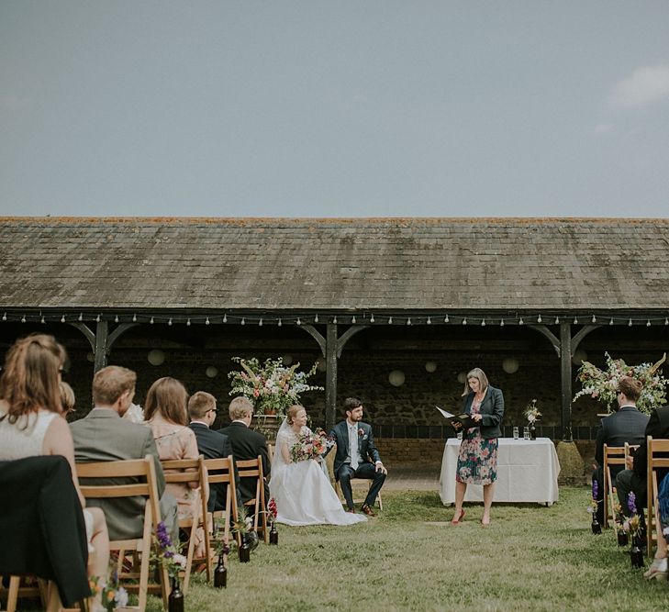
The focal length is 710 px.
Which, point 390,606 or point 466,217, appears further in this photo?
point 466,217

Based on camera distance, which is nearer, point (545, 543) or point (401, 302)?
point (545, 543)

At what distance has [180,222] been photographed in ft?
48.2

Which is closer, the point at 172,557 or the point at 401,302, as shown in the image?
the point at 172,557

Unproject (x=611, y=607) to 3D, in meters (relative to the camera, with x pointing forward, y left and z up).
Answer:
(3.74, -1.45, -1.58)

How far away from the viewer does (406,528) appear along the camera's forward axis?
6930 millimetres

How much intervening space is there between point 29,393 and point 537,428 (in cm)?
1178

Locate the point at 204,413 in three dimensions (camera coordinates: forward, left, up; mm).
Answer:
(5508, 1004, -827)

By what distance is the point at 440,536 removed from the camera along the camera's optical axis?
6.23 metres

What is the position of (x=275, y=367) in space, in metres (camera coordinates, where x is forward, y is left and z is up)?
(10.23, 0.84, -0.88)

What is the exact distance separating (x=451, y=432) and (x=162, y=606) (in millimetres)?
10420

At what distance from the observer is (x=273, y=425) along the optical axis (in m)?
9.89

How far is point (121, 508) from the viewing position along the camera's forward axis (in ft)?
11.6

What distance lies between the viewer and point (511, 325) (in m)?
12.1

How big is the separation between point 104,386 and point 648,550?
369 centimetres

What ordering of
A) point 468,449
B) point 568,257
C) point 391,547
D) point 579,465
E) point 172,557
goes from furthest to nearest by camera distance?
point 568,257, point 579,465, point 468,449, point 391,547, point 172,557

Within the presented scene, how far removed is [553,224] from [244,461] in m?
10.0

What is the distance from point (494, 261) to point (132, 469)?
10123 millimetres

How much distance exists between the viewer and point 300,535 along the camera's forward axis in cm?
647

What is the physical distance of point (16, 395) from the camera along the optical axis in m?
2.90

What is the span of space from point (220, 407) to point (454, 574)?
10.0 metres

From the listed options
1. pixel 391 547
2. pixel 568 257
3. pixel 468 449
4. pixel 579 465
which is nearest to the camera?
pixel 391 547

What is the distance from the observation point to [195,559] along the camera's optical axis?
450cm
